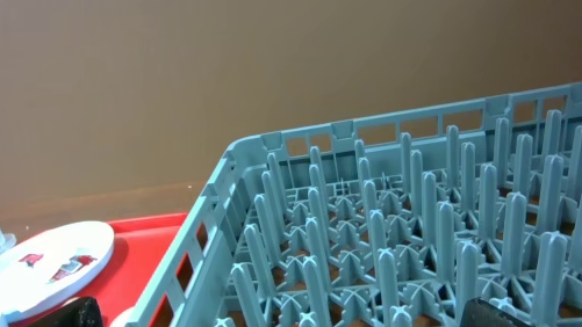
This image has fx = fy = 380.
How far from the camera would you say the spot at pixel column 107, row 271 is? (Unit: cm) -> 44.9 cm
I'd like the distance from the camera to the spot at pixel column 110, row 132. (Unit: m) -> 0.636 m
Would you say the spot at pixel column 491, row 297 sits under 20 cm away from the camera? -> No
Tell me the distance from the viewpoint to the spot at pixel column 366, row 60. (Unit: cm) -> 55.7 cm
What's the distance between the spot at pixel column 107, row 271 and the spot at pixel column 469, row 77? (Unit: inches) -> 22.0 in
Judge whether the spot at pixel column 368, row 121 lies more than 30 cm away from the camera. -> Yes
